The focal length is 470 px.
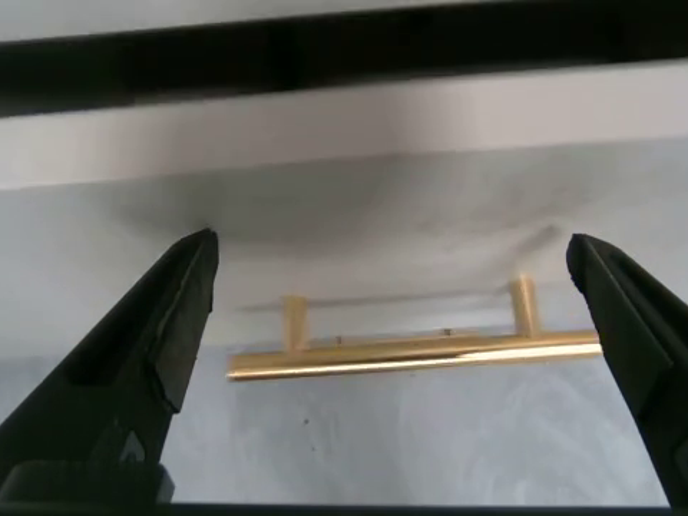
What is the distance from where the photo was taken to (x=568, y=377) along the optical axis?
1.932 ft

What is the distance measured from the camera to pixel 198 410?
0.636 metres

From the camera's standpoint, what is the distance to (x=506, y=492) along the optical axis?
0.557 m

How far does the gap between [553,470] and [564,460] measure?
1.8 cm

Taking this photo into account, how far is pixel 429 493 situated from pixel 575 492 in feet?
0.577

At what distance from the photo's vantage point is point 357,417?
0.600 meters

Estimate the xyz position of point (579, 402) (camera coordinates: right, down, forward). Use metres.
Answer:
(0.299, 0.183, 0.579)

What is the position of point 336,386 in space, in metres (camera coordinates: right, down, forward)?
(-0.010, 0.168, 0.615)

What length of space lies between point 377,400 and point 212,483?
235 mm

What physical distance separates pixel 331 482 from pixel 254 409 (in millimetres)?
137

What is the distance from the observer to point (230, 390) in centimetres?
64.2

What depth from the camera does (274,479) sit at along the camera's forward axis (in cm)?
59.1

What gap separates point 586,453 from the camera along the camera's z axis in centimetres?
56.2

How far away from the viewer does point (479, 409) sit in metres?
0.587

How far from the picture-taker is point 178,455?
615mm

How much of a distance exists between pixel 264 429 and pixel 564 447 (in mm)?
379

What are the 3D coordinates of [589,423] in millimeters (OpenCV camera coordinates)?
(308, 207, 571)
